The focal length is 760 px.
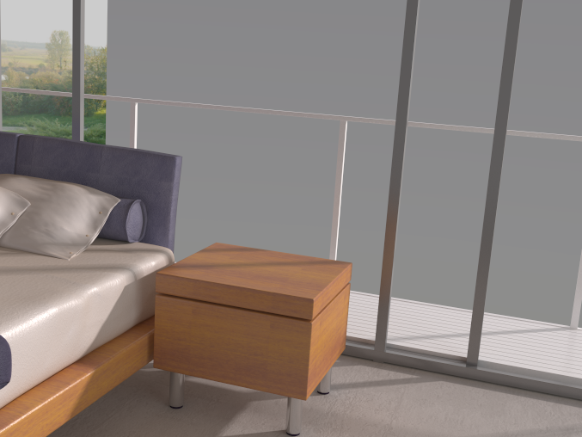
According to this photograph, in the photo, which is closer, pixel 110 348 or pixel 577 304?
pixel 110 348

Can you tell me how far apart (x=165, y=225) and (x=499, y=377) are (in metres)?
1.64

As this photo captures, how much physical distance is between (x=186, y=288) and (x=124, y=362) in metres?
0.35

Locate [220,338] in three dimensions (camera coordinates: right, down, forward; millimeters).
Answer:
(-263, 447, 2836)

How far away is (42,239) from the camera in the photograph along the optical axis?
9.95ft

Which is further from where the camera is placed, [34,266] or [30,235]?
[30,235]

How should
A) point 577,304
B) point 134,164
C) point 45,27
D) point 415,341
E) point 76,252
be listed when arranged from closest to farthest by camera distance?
point 76,252 < point 134,164 < point 415,341 < point 577,304 < point 45,27

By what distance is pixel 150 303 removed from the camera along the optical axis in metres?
3.06

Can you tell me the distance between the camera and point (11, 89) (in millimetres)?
4928

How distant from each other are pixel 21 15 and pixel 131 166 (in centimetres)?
2051

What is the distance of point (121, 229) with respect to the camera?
321cm

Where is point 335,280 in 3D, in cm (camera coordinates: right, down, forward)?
(17, 24, 296)

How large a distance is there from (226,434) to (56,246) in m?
1.00

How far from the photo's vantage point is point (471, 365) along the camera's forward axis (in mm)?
3531

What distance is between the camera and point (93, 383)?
8.53 ft

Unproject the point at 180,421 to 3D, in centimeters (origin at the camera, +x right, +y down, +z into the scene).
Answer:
(-43, 78, 292)

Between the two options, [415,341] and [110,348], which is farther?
[415,341]

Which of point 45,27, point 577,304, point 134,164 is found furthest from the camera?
point 45,27

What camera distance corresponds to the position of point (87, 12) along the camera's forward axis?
2276cm

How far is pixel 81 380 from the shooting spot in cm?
253

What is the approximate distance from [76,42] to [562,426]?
2914 millimetres

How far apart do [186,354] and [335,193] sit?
174 centimetres

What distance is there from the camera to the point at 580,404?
3336 millimetres
